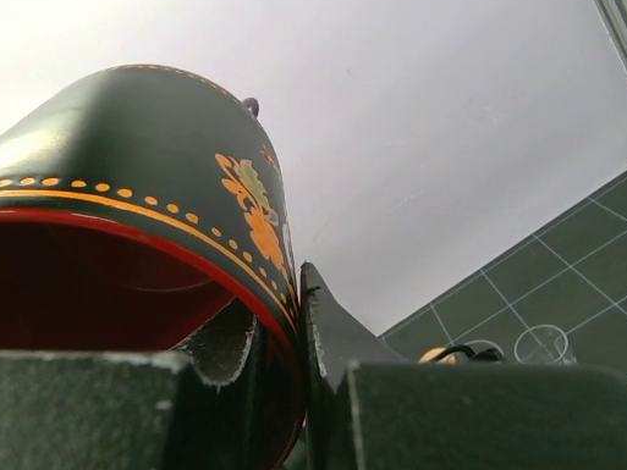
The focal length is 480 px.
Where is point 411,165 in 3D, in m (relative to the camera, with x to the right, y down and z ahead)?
(0.169, -0.122, 0.835)

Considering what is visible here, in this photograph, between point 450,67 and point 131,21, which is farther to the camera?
point 450,67

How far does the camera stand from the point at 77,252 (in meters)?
0.163

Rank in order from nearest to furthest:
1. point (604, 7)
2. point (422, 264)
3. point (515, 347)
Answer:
1. point (515, 347)
2. point (604, 7)
3. point (422, 264)

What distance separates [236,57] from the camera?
2.413ft

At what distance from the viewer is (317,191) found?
0.843 meters

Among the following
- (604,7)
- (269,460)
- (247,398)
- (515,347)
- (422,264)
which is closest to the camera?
(247,398)

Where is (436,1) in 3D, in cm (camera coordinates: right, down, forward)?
(18.9, -35.8, 72.3)

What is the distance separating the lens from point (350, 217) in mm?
870

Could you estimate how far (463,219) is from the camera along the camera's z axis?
34.94 inches

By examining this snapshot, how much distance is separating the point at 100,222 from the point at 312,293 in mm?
54

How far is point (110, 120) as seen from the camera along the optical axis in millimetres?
108

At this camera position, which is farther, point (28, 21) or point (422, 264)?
point (422, 264)

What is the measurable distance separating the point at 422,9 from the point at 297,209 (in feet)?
1.256

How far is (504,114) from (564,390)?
85.9 cm

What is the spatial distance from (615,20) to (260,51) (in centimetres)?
55.4

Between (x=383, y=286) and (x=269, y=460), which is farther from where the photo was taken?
(x=383, y=286)

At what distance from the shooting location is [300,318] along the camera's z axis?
0.116 m

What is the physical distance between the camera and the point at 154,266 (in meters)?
0.174

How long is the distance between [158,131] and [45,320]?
0.078 m

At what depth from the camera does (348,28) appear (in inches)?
28.73

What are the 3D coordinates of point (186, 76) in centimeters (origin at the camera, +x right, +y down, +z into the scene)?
(-4.0, -5.0, 14.8)

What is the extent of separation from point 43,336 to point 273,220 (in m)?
0.084
